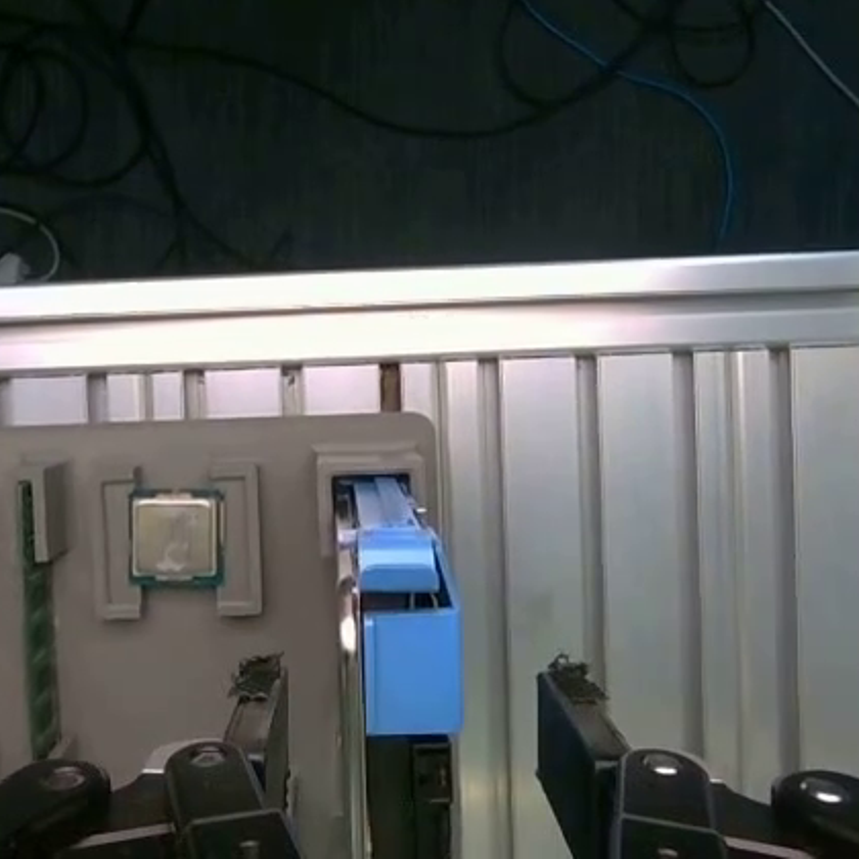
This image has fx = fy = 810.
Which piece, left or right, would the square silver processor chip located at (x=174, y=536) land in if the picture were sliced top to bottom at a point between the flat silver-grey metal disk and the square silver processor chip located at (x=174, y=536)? left
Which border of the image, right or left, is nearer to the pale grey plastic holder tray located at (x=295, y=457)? left
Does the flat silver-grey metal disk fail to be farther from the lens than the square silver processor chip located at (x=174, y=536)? yes
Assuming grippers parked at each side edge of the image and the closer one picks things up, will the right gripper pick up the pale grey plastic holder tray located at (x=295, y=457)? no
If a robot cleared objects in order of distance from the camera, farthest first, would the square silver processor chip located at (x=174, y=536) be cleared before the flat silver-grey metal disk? yes
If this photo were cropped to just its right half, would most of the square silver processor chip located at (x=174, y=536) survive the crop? no
